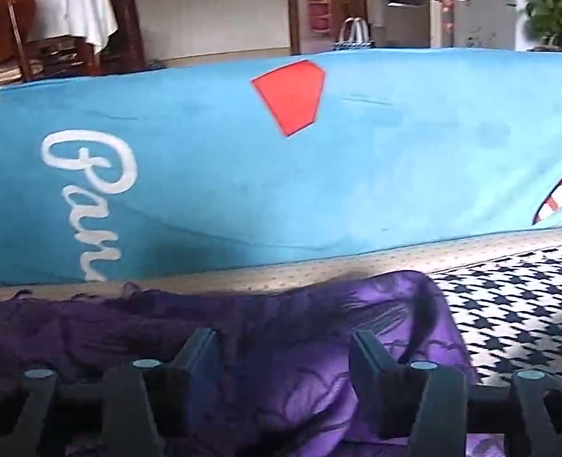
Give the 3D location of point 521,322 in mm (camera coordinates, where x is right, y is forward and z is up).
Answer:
(175, 325, -68)

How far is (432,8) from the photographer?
196.2 centimetres

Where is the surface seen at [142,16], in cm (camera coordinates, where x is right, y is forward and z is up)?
(-113.1, 367.0, 172.4)

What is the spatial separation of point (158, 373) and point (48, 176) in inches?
13.66

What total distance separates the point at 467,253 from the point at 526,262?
58 mm

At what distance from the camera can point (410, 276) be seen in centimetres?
29.5

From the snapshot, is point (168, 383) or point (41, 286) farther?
point (41, 286)

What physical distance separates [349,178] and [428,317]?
171 mm

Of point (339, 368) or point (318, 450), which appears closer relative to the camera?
point (318, 450)

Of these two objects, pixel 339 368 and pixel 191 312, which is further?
pixel 191 312

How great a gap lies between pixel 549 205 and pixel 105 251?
1.335 ft

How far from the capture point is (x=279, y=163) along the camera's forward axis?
0.401 m

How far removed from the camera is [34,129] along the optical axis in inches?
15.11

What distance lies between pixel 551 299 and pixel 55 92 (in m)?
0.448

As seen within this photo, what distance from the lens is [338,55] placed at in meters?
0.415

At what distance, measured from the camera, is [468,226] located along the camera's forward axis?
42.0cm

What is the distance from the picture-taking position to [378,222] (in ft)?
1.360

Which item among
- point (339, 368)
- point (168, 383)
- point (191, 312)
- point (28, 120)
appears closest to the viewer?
point (168, 383)

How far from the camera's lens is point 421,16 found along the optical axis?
2.072 meters

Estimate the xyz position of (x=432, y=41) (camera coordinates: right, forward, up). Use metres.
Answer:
(0.676, 2.033, 0.836)

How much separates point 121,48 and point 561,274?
199.1 cm

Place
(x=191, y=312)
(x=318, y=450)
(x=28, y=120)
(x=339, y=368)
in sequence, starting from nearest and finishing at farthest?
(x=318, y=450) → (x=339, y=368) → (x=191, y=312) → (x=28, y=120)

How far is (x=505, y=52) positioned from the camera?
421 millimetres
